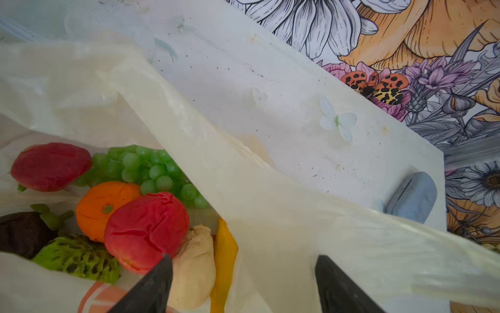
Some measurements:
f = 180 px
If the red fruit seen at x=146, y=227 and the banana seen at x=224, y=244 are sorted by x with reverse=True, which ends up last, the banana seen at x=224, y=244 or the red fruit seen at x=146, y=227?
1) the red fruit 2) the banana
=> 1
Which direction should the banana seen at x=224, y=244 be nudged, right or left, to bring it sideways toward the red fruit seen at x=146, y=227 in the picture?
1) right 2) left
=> 2
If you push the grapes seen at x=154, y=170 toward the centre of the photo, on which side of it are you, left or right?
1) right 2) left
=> 2
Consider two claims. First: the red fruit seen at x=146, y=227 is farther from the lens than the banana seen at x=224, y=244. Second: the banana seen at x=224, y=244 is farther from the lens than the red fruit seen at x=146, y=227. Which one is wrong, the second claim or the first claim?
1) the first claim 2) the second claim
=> 1
